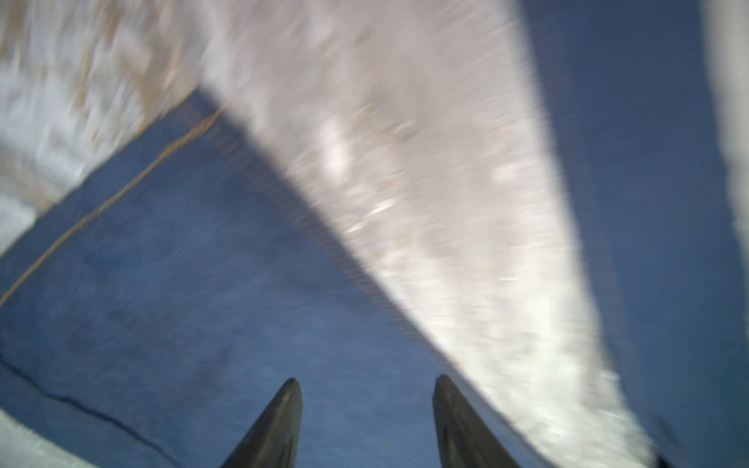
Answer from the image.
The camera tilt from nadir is 19 deg.
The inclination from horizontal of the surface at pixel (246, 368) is 0 deg.
